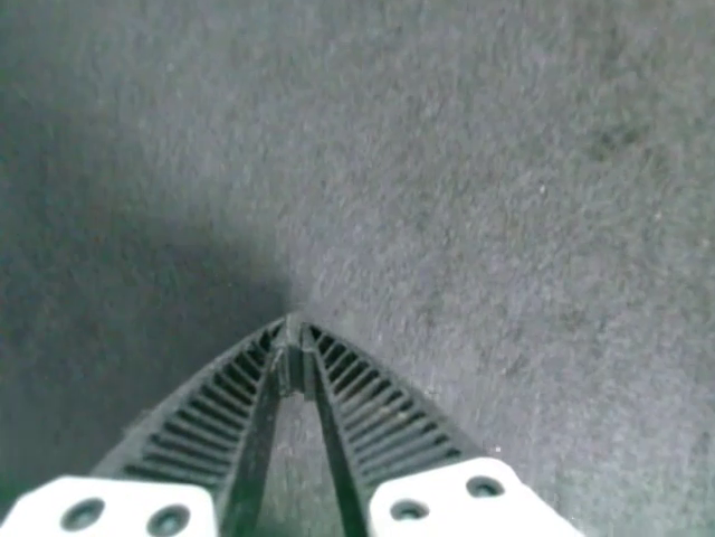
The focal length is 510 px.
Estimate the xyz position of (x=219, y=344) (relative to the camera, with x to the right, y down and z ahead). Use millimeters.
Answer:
(-32, 21, 129)

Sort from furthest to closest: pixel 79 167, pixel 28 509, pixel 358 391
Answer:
pixel 79 167 > pixel 358 391 > pixel 28 509

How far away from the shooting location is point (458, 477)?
0.080m

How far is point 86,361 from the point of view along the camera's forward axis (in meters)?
0.129

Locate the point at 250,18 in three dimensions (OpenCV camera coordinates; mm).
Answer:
(-26, -66, 140)

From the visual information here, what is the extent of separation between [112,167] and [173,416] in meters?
0.077

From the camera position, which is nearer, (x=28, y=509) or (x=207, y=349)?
(x=28, y=509)

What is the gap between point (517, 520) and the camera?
2.81 inches

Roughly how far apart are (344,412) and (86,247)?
83 millimetres

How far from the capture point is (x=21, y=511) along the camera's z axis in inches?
2.73

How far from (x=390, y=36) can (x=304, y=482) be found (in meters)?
0.123

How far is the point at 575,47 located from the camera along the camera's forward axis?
0.470ft

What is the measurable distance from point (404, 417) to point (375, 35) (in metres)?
0.103

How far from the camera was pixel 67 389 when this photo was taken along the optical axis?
12.7cm

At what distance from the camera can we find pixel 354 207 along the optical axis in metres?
0.140

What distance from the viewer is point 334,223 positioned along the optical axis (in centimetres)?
14.0

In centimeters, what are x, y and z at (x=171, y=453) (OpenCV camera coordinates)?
(-2.8, 3.2, 8.4)

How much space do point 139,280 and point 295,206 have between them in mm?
45

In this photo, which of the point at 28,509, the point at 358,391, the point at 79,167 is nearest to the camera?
the point at 28,509

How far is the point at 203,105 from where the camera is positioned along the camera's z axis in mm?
141

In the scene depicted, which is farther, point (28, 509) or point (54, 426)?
point (54, 426)

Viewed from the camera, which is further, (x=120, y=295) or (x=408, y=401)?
(x=120, y=295)

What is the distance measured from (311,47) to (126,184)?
62mm
